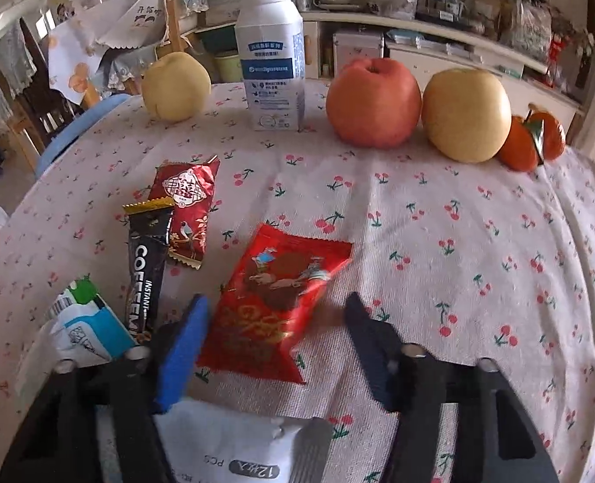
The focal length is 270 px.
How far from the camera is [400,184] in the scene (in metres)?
0.175

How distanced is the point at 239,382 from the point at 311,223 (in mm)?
97

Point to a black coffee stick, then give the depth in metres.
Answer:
(147, 265), 0.123 metres

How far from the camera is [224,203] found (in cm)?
17.6

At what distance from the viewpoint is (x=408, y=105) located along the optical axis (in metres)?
0.163

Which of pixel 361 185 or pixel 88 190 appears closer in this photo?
pixel 361 185

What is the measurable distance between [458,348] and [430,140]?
0.537ft

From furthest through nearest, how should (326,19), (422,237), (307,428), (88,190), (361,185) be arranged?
(326,19), (88,190), (361,185), (422,237), (307,428)

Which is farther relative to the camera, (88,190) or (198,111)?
(198,111)

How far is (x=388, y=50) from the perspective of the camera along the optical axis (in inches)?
34.87

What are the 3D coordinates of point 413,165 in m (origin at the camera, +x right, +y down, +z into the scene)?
(0.090, -0.057, 0.188)

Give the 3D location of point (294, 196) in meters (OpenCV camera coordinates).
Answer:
(-0.002, -0.030, 0.175)

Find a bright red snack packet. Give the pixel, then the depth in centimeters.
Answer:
(277, 291), 11.2 centimeters

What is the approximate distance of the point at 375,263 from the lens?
0.466 ft

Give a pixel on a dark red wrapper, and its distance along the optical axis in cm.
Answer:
(187, 208), 15.0 cm

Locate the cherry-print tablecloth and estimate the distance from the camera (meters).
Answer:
(474,247), 0.142 meters

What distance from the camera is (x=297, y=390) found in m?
0.106

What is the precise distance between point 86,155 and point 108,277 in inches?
8.58

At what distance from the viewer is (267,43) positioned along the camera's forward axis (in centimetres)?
15.9

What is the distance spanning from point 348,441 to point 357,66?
226mm

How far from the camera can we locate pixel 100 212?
182 millimetres

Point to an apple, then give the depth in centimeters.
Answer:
(373, 103), 16.2 centimeters

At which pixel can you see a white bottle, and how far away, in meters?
(271,59), 0.169 meters
